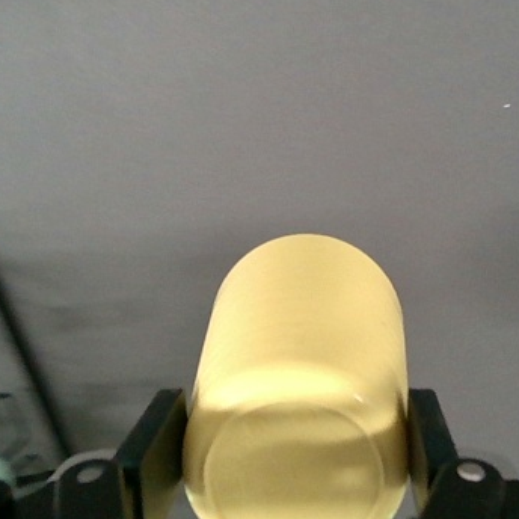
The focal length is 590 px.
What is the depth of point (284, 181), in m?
0.393
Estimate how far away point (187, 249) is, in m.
0.419
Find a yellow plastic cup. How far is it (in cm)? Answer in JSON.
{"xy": [296, 469], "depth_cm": 14.0}
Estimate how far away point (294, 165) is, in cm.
38.9
